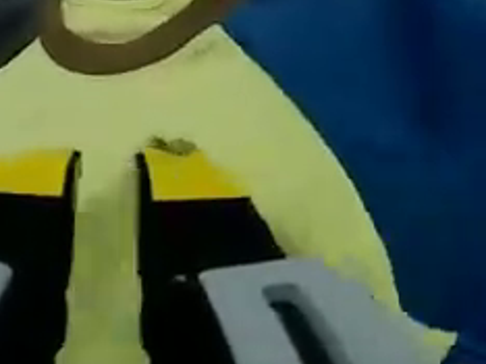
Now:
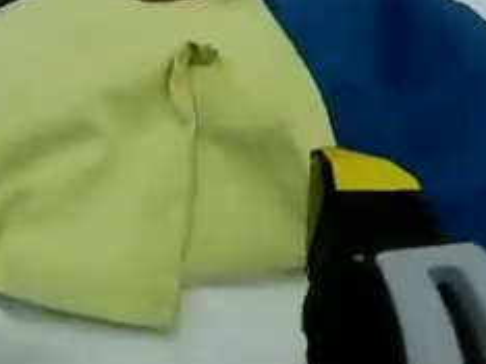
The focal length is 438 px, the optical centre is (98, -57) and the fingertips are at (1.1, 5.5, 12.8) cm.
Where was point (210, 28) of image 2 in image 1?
[182, 95]
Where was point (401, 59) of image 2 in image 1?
[436, 87]
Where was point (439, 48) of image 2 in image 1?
[482, 61]
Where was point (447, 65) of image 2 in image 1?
out of view
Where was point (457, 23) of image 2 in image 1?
out of view
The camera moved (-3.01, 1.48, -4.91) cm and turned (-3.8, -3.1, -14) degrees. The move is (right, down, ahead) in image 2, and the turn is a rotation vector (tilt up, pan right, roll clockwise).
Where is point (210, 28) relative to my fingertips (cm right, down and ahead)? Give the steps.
Match in image 1: (182, 95)
Lens distortion: too large to triangulate
Depth ≈ 22.1 cm
Right of the camera ≈ 5.9 cm
Down from the camera ≈ 4.4 cm
Offset = (right, down, depth) - fingertips = (5.9, 4.4, 22.1) - (1.1, 5.5, 12.8) = (4.8, -1.1, 9.3) cm
Between the fingers? no
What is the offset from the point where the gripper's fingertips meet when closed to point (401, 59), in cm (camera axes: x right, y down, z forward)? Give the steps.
Match in image 1: (436, 87)
Lens distortion: too large to triangulate
Depth ≈ 15.0 cm
Right of the camera ≈ 13.0 cm
Down from the camera ≈ 4.9 cm
Offset = (right, down, depth) - fingertips = (13.0, 4.9, 15.0) - (1.1, 5.5, 12.8) = (11.9, -0.6, 2.2) cm
Between the fingers? no
